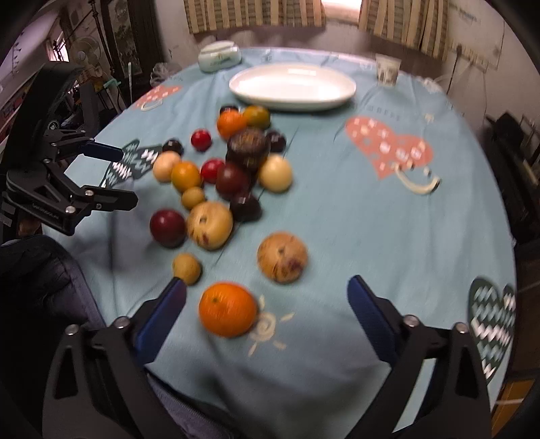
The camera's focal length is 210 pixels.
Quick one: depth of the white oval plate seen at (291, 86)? Approximately 37.4cm.
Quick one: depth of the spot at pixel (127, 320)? Approximately 6.5cm.
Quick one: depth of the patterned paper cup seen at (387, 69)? Approximately 34.7cm.
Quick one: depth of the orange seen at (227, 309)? Approximately 13.4cm.
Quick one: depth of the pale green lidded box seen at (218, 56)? Approximately 44.8cm.
